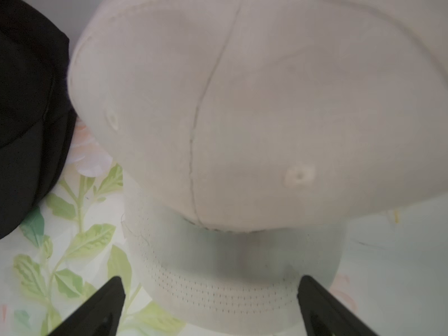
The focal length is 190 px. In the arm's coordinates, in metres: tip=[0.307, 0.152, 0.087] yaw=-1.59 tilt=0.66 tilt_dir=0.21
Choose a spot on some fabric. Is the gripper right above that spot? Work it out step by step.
Fabric: at (11, 112)
Spot straight below the gripper: (226, 252)
Error right in the image ≈ -0.183 m
Error up in the image ≈ 0.112 m
Image right, in the arm's axes = (cos(yaw), sin(yaw)) = (cos(-1.59), sin(-1.59)) = (-0.019, -1.000)
Image up, in the arm's axes = (-sin(yaw), cos(yaw)) = (1.000, -0.019)
Move = error right * image right + error up * image up = -0.183 * (-0.019, -1.000) + 0.112 * (1.000, -0.019) = (0.115, 0.181) m
New position = tip + move = (0.307, 0.152) + (0.115, 0.181) = (0.422, 0.333) m
Distance to move = sqrt(0.115^2 + 0.181^2) = 0.214 m
Lined up (within 0.02 m)? 0.214 >= 0.02, so no
